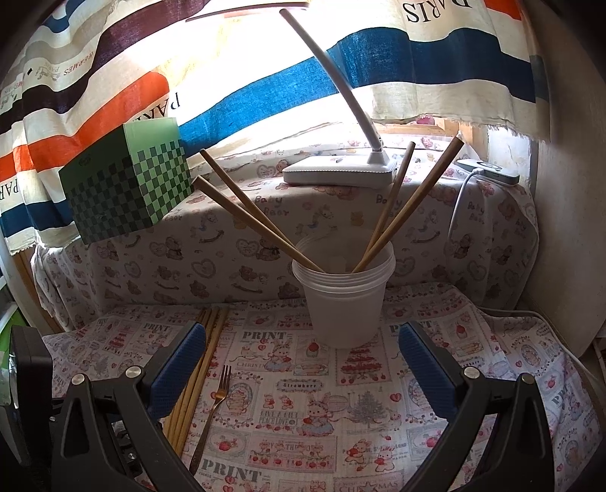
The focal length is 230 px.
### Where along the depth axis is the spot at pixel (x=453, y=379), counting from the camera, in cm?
5.9 cm

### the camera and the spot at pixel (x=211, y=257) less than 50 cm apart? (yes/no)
yes

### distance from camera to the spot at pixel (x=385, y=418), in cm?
15.5 cm

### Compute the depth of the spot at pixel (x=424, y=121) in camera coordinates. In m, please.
0.335 m

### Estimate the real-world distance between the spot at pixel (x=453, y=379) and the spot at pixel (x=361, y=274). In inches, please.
4.8 in

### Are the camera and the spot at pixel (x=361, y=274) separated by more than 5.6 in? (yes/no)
yes

